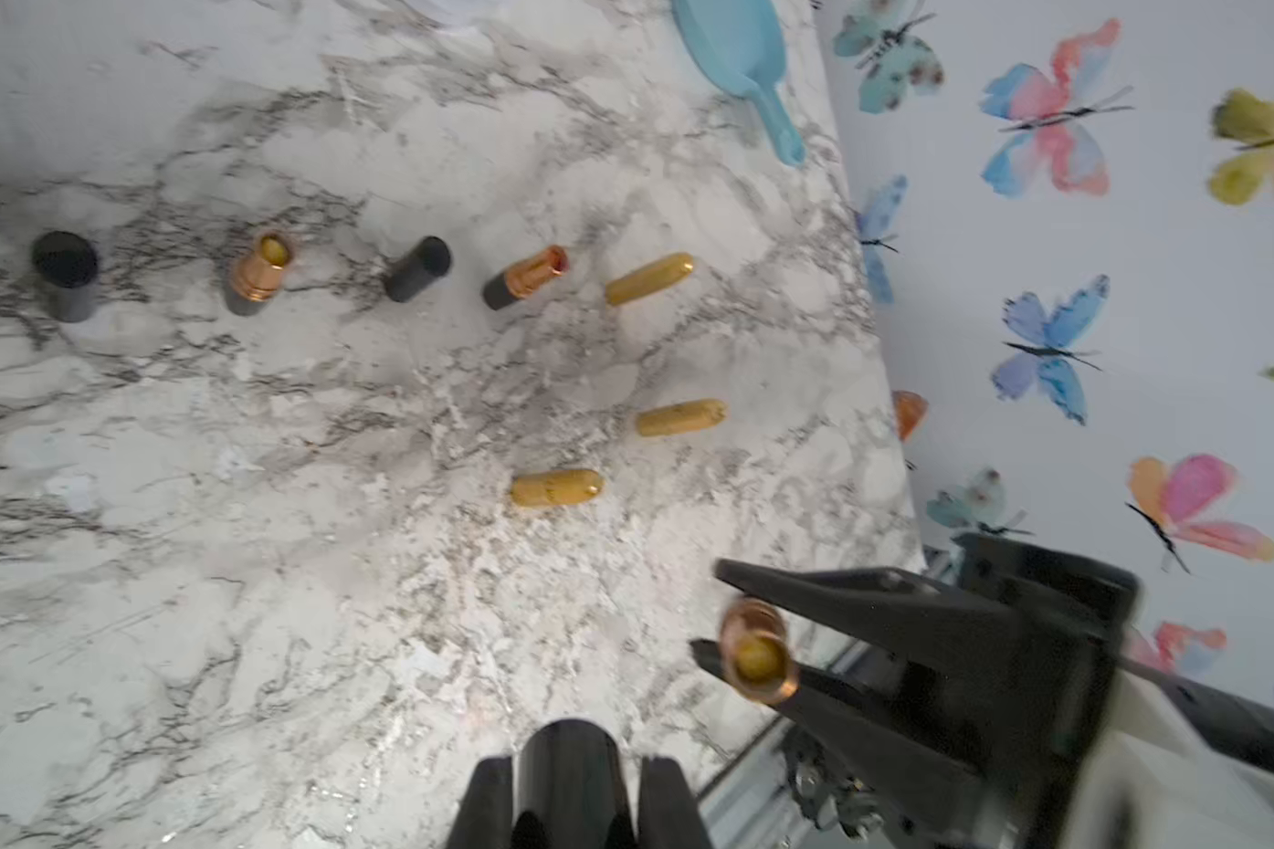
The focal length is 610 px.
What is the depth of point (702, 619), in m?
0.480
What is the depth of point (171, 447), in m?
0.272
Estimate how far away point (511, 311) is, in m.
0.395
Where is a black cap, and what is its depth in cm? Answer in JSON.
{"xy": [423, 264], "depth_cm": 30.8}
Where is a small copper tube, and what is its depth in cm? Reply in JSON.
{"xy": [752, 629], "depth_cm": 17.2}
